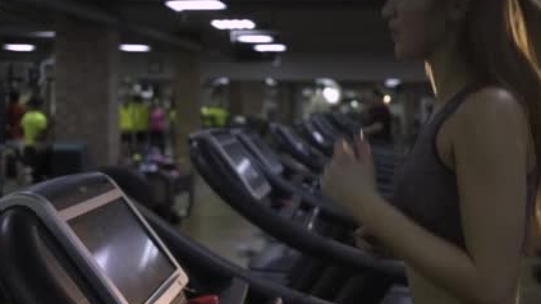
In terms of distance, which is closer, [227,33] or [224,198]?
[224,198]

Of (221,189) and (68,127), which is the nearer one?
(221,189)

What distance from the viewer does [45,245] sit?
46.9 inches

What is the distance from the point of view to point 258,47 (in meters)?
14.8

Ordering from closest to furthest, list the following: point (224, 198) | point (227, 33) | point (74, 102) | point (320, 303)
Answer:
point (320, 303)
point (224, 198)
point (74, 102)
point (227, 33)

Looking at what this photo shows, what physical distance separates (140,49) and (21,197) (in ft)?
55.6

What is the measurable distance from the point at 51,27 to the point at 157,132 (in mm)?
4137

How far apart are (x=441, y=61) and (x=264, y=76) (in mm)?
18599

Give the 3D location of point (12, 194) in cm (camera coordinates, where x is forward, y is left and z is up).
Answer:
(117, 41, -7)

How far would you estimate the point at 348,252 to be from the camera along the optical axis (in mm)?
2472

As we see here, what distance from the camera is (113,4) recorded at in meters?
10.7

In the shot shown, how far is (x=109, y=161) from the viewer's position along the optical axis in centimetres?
1021

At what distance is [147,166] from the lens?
8.21 meters

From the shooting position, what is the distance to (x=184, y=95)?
1579 centimetres

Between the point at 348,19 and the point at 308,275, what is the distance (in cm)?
980

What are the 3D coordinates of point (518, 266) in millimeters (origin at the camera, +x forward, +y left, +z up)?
(968, -323, -149)

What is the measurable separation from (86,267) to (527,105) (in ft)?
2.37

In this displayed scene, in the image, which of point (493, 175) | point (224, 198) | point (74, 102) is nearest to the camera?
point (493, 175)

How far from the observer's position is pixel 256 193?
342cm

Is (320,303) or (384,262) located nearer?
(320,303)

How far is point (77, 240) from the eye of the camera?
1.22m

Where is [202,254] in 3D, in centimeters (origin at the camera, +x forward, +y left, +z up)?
(187, 17, -26)

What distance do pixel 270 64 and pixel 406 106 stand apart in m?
8.48
